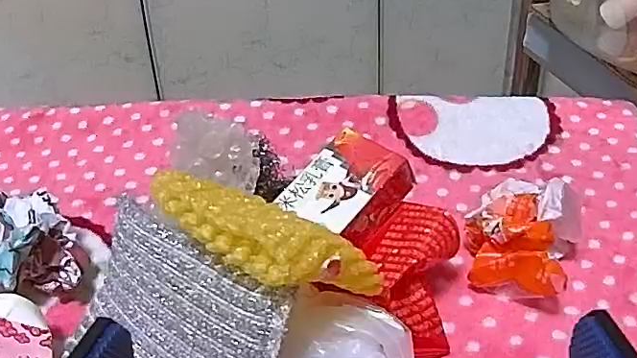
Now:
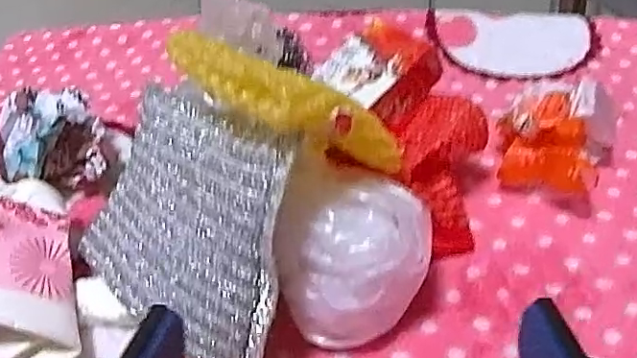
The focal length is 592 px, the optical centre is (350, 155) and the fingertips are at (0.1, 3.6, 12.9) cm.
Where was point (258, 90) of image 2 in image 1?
[253, 247]
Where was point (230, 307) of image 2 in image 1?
out of view
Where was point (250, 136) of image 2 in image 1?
[241, 279]
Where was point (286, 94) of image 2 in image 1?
[284, 256]
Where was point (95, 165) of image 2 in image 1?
[70, 274]
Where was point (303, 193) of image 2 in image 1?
[295, 333]
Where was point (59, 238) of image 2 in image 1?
[44, 355]
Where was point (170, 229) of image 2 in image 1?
out of view
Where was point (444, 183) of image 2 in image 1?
[419, 294]
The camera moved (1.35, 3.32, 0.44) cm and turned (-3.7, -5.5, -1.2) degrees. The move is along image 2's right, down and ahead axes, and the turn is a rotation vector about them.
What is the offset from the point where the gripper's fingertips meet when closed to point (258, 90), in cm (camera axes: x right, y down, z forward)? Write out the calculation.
Match in image 1: (253, 247)
Lens distortion: small
Without the rotation = (253, 247) rotated by (3.7, 5.5, 1.2) degrees = (310, 206)
Parallax in y = 206 − 90 = 116 px
Pixels from centre = 206 − 155 = 51 px
Depth = (focal length × move down − pixels from centre × move ahead) ÷ parallax = (592 × 3.32 − 51 × 0.44) ÷ 116 = (1965.44 − 22.44) ÷ 116 = 1943 ÷ 116 = 16.8 cm
Right of the camera = (x − centre x) × depth ÷ focal length = (258 − 350) × 16.8 ÷ 592 = -2.6 cm
Down from the camera = (y − centre y) × depth ÷ focal length = (90 − 155) × 16.8 ÷ 592 = -1.8 cm
Offset = (right, down, depth) − fingertips = (-2.6, -1.8, 16.8) − (0.1, 3.6, 12.9) = (-2.7, -5.4, 3.9) cm
Is that point where the fingertips would close? no
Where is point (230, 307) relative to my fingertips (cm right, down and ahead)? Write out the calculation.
Match in image 1: out of view, so can't triangulate
Estimated depth ≈ 18.2 cm
Right of the camera ≈ -3.8 cm
Down from the camera ≈ 4.9 cm
Offset = (right, down, depth) − fingertips = (-3.8, 4.9, 18.2) − (0.1, 3.6, 12.9) = (-3.9, 1.3, 5.3) cm
Is that point where the fingertips would close? no
